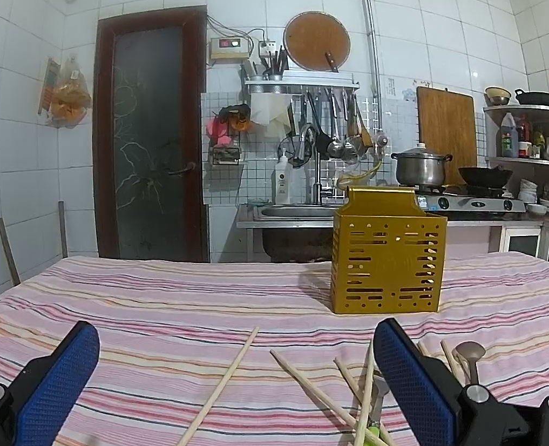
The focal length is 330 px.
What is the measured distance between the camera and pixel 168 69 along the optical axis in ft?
5.26

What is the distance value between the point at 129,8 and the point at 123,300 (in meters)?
1.83

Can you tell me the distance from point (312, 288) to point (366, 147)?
1336mm

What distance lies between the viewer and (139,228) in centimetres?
173.4

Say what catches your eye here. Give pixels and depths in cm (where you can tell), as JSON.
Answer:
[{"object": "brown metal spoon", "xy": [469, 356], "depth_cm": 28.2}, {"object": "gold perforated utensil holder", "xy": [390, 258], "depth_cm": 41.0}, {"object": "single chopstick", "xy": [212, 399], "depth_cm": 23.9}, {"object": "sink", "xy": [299, 210]}, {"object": "striped tablecloth", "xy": [154, 296], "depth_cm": 44.6}]

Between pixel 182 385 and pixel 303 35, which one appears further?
pixel 303 35

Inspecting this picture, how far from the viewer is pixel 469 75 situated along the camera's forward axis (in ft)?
5.66

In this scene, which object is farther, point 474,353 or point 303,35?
point 303,35

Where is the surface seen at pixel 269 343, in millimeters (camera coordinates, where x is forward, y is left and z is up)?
(343, 4, -129)

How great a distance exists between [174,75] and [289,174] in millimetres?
816

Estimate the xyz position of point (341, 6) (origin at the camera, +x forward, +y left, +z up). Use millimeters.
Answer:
(1607, -426, 1242)

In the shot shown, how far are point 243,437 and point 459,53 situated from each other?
2297 mm

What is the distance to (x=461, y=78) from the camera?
1723mm

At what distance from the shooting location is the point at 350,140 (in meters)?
1.64

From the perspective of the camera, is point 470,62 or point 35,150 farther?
point 470,62

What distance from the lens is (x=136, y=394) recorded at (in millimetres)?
233

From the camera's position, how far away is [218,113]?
1.60m

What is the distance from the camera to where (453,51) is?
169.5 cm
